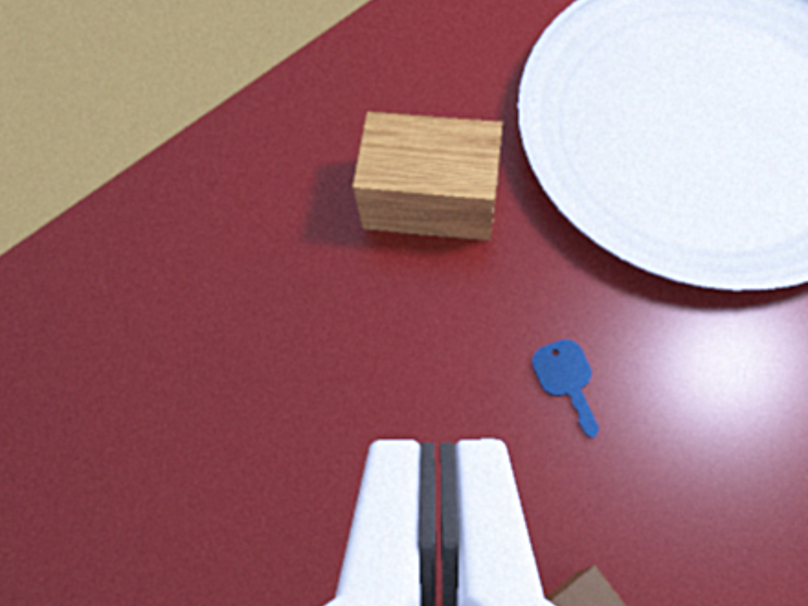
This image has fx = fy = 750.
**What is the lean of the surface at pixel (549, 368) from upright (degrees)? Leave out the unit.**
90

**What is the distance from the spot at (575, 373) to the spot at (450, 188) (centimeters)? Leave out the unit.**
11.6

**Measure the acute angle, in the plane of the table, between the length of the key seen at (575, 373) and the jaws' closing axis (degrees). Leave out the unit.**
70

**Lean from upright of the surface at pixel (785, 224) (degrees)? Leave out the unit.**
90

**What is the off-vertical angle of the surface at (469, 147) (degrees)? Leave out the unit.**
90

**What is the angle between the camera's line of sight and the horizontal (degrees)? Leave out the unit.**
67

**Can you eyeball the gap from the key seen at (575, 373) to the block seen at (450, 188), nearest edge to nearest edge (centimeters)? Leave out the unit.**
6.9

